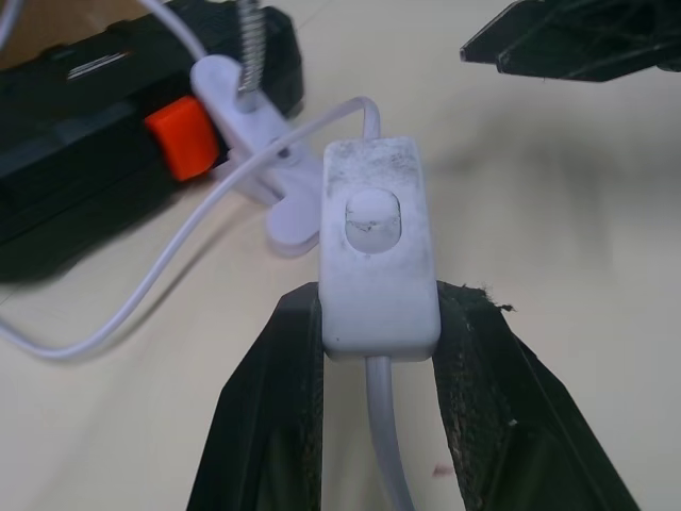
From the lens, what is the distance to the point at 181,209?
0.808 ft

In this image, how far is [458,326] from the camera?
0.07 meters

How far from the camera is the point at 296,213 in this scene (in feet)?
0.69

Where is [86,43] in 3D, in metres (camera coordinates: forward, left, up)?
(0.250, 0.153, 0.129)

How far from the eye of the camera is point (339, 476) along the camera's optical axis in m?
0.13

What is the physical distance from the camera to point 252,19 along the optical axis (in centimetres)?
17.4

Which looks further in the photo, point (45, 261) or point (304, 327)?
point (45, 261)

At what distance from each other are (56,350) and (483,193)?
22.1cm

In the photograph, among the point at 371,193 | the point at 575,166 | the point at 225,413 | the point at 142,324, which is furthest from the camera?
the point at 575,166

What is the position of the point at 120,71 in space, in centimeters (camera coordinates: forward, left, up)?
(21.8, 11.5, 9.7)

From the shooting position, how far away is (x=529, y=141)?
0.25 metres

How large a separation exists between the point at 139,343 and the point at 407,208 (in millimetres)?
151

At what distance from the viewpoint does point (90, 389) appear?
6.87 inches

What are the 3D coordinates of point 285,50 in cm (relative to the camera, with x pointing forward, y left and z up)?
(26.5, 3.5, 13.1)

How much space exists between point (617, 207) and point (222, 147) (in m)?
0.22

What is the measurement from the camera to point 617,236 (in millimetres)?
197

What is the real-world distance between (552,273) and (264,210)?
0.493 ft

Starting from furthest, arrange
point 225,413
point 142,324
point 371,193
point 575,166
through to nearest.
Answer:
1. point 575,166
2. point 142,324
3. point 371,193
4. point 225,413

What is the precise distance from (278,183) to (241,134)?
0.100 ft

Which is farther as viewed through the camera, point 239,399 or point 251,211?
point 251,211

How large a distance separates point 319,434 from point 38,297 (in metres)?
0.21

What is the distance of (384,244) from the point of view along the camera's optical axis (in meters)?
0.09
